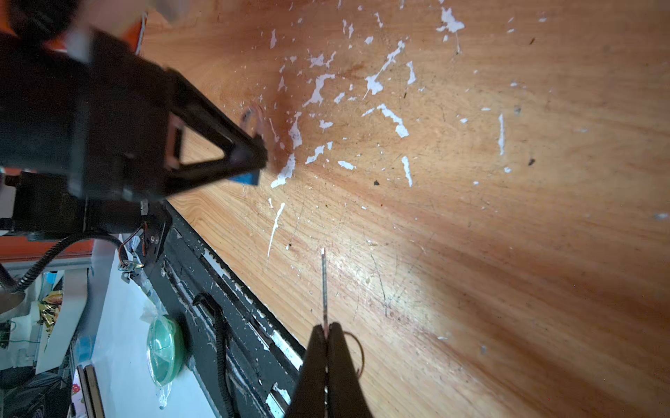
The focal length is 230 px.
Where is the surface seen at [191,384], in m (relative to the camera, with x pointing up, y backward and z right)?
(-0.201, -0.275, -0.159)

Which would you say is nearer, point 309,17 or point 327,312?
point 327,312

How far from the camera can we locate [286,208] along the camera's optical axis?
0.21 meters

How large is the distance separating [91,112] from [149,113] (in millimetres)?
19

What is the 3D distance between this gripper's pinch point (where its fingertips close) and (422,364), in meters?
0.08

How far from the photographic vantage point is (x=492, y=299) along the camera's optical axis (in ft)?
0.39

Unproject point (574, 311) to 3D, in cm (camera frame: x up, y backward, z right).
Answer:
(-4.5, -10.3, 10.9)

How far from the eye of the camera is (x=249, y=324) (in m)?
0.23

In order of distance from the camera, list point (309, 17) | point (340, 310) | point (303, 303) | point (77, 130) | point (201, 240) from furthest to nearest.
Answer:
point (201, 240) > point (309, 17) > point (303, 303) > point (340, 310) > point (77, 130)

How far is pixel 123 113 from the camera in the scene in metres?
0.10

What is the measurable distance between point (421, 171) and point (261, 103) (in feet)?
0.60

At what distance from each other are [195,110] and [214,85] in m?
0.21

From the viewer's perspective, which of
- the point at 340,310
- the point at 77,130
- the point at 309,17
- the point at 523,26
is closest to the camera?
the point at 77,130

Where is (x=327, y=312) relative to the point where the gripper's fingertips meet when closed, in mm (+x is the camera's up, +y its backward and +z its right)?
(-25, -77, 2)

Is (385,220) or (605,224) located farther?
(385,220)

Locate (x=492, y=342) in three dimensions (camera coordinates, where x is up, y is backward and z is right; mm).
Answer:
(-67, -118, 84)

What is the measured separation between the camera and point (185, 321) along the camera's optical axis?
296 mm

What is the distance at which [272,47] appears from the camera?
0.808ft

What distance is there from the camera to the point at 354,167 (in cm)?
17.5

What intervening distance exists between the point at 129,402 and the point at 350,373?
51.6cm

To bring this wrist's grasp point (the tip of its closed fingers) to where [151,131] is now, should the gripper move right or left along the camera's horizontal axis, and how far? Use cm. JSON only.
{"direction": "left", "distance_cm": 8.1}

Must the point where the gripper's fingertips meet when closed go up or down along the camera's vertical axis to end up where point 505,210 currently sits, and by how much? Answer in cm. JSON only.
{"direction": "up", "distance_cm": 4.6}

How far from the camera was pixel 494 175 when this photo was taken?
124 mm

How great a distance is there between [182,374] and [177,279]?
4.26 inches

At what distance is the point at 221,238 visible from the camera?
26.8 centimetres

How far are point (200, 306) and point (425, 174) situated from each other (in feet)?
0.92

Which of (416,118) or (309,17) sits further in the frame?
(309,17)
